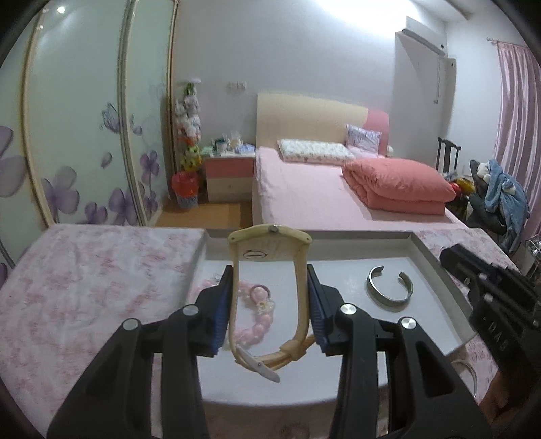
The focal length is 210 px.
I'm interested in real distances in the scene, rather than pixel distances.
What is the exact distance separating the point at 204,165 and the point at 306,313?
72.29 inches

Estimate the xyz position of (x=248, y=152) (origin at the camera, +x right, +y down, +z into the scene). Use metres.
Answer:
(-0.194, -0.599, 1.769)

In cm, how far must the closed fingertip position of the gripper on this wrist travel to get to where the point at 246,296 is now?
9.5

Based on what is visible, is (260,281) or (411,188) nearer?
(260,281)

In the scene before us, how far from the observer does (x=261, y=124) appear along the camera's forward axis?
183.2cm

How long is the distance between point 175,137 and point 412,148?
274.6 cm

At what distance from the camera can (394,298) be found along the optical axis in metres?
0.21

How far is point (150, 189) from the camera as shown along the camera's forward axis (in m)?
1.50

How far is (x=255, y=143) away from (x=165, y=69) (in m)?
1.21

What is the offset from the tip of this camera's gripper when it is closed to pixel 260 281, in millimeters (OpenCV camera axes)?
(-10, 36, 104)

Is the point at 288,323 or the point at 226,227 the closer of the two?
the point at 288,323

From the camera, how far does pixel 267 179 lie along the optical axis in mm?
1326

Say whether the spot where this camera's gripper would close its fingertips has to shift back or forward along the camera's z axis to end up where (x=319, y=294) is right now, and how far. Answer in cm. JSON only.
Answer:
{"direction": "back", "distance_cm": 4.5}

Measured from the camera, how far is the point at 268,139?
1912 millimetres

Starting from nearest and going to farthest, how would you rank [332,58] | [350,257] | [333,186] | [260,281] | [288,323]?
[288,323] < [260,281] < [350,257] < [333,186] < [332,58]

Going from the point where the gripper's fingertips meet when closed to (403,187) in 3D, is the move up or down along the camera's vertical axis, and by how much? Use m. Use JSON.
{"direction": "up", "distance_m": 0.217}

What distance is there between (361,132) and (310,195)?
4.021 feet

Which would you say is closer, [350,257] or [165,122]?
[350,257]

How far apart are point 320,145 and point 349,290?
1.83 metres

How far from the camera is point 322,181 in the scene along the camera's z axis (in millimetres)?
1341

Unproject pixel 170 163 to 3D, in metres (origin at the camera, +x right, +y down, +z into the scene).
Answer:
(-1.013, -0.575, 1.888)

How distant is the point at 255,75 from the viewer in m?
1.63

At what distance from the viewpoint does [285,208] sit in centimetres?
102.8

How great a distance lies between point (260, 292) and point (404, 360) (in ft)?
0.57

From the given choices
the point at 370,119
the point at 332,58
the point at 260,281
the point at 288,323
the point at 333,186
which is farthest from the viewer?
the point at 370,119

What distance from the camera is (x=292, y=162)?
160.0 cm

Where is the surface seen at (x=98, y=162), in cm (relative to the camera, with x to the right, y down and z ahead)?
(-95.1, -32.3, 82.3)
